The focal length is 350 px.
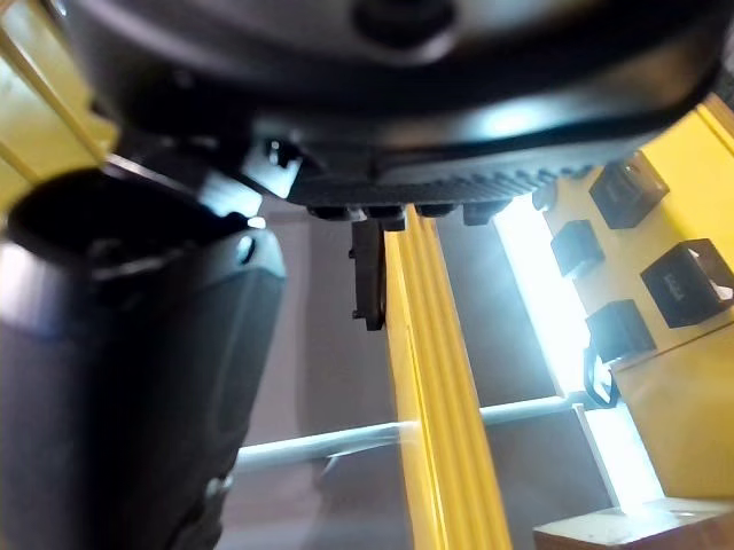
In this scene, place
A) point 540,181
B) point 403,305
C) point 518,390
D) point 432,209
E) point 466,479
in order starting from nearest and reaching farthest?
point 540,181, point 432,209, point 466,479, point 403,305, point 518,390

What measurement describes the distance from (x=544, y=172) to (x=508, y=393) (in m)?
0.87

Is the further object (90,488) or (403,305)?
(403,305)

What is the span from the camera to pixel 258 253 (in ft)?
0.22

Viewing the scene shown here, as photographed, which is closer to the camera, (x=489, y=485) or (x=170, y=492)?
(x=170, y=492)

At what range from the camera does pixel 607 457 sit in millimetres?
752

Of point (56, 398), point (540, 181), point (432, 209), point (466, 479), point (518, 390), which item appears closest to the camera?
point (56, 398)

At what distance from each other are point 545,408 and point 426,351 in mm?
654

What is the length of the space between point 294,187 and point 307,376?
0.83 m

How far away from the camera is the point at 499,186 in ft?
0.22

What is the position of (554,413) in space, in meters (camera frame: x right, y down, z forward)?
(0.414, 0.303, 0.803)

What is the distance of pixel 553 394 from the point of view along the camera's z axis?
83.4 centimetres

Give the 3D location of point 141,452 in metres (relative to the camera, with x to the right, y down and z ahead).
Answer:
(-0.035, 0.026, 0.052)

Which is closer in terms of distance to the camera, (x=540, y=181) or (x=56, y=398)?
(x=56, y=398)

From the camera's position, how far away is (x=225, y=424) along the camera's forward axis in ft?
0.23

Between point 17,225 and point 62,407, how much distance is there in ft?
0.08

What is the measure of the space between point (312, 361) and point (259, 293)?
2.710 ft

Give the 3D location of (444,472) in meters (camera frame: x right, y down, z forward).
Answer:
(0.053, 0.146, 0.266)

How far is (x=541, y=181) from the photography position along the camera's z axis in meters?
0.07

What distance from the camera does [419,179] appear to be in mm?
66

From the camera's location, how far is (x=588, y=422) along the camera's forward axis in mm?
795

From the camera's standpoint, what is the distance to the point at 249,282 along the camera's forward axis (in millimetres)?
65
